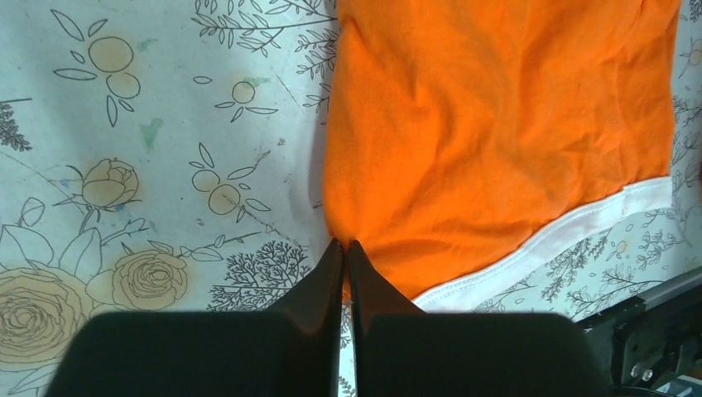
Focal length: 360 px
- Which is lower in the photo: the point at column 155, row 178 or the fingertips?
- the fingertips
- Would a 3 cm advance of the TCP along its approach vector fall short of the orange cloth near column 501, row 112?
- yes
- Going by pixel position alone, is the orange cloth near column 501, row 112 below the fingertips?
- no
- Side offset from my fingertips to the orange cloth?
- 6.9 cm to the right
